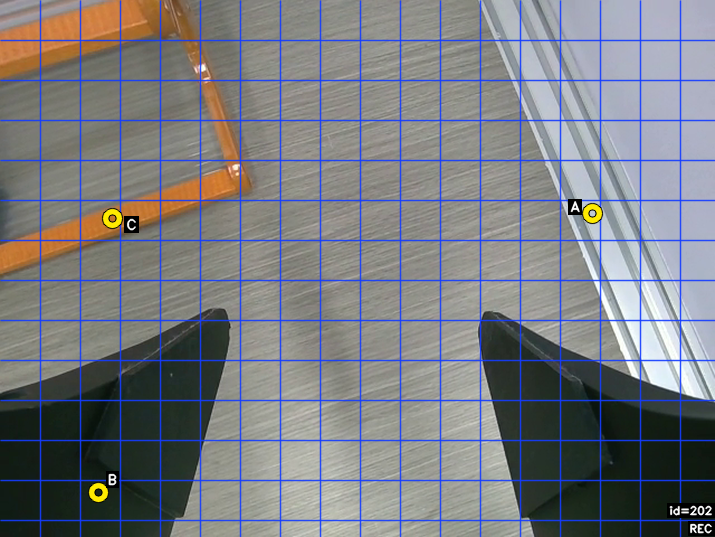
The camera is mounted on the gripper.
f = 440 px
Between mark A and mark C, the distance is 401 mm.
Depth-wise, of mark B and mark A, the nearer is mark B.
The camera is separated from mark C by 339 mm.
